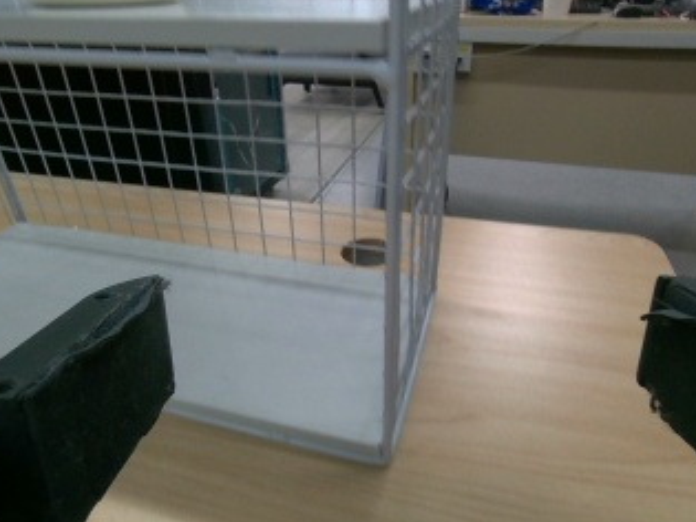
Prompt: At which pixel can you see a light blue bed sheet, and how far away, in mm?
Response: I can't spot any light blue bed sheet.

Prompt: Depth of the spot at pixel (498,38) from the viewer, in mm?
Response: 1406 mm

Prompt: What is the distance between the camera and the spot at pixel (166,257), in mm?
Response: 392 mm

